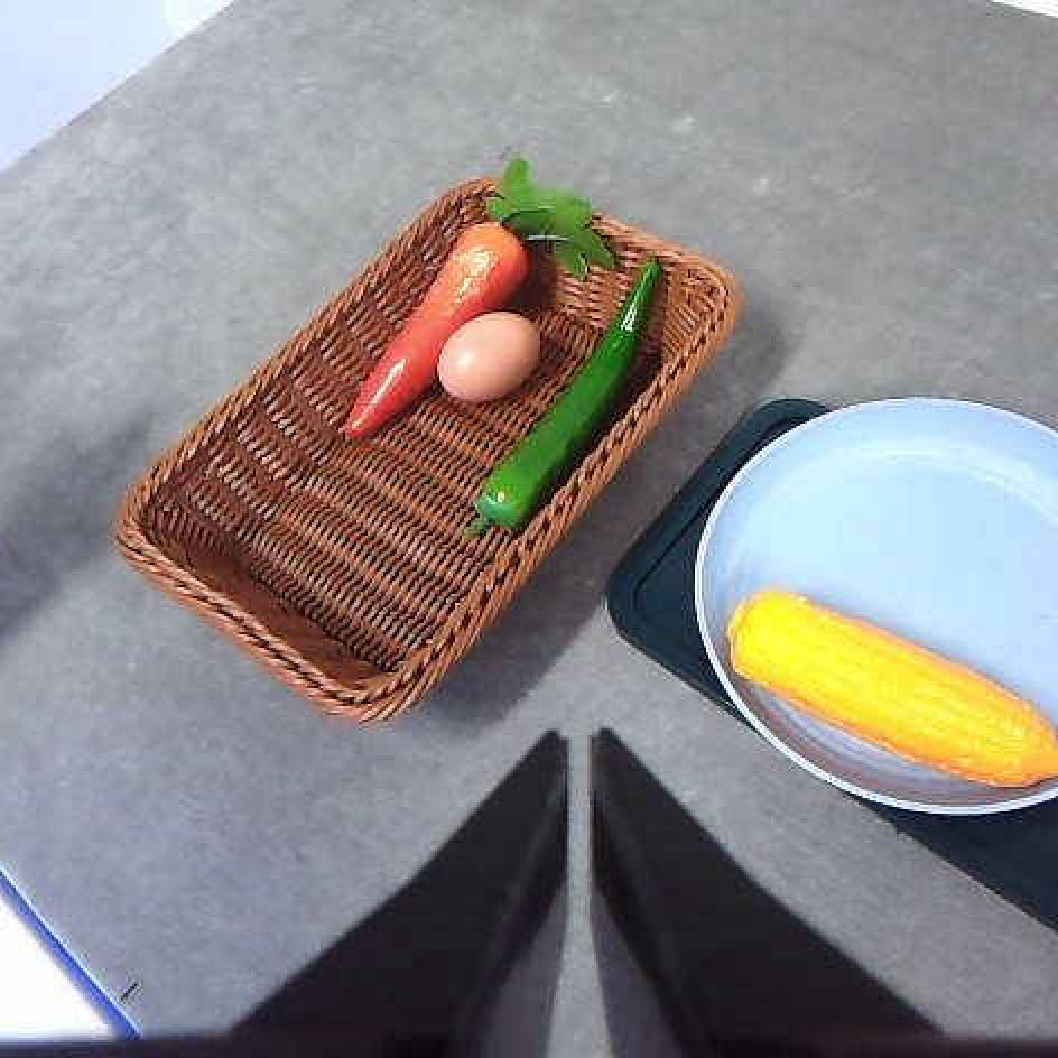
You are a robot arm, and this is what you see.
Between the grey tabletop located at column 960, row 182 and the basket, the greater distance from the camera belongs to the grey tabletop.
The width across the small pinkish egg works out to 5.7 centimetres.
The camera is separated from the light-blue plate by 47.6 centimetres.
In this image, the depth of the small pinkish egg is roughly 52.6 centimetres.
